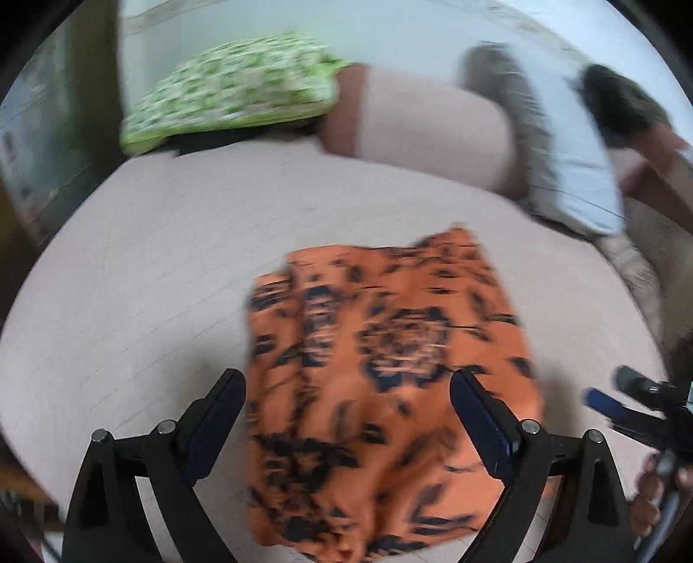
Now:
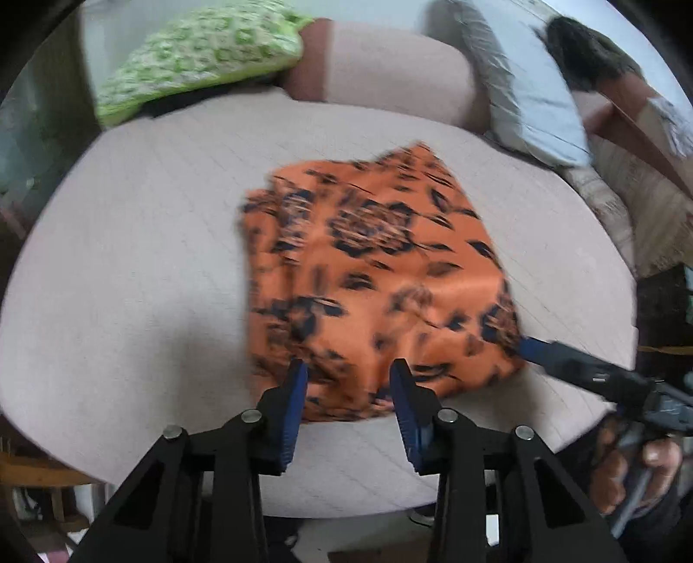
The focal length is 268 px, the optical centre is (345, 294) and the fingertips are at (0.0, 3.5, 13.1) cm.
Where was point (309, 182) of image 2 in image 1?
[336, 276]
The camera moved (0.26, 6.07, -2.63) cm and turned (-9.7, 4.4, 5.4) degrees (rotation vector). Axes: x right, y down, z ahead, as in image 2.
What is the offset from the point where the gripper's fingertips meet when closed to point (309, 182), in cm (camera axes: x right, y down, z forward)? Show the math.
Match in image 1: (336, 276)
Lens distortion: too large to triangulate
Depth by eye ~ 26.1 cm
Right of the camera ~ -3.8 cm
Down from the camera ~ -11.7 cm
Offset = (right, down, depth) - fingertips = (-3.8, -11.7, 26.1) - (0.0, 3.5, 13.1) = (-3.8, -15.2, 13.0) cm
Between the fingers? no
